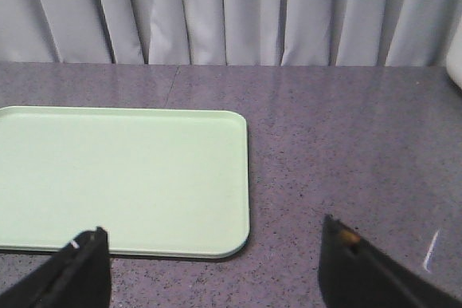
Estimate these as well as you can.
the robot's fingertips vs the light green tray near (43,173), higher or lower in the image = Lower.
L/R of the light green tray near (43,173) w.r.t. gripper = Left.
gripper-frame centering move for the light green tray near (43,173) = Left 199 mm; down 124 mm.
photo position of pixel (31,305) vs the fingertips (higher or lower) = Lower.
